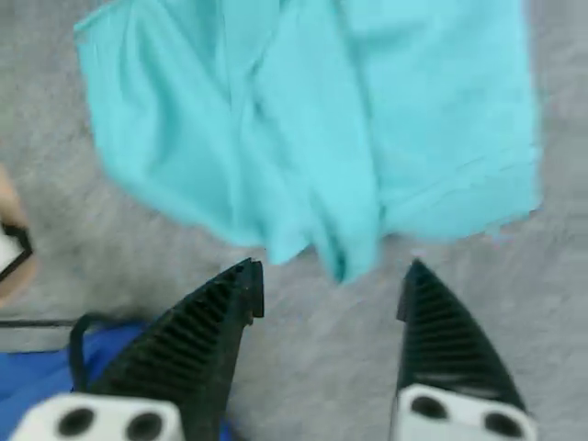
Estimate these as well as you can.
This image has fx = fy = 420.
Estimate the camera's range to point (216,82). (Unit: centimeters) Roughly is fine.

19cm.

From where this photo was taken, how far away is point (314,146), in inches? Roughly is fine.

8in.

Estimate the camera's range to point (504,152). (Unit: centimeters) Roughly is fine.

19cm.

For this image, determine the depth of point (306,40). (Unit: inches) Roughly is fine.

7in.

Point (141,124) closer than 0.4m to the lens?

Yep.

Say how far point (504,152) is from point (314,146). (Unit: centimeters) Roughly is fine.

9cm.

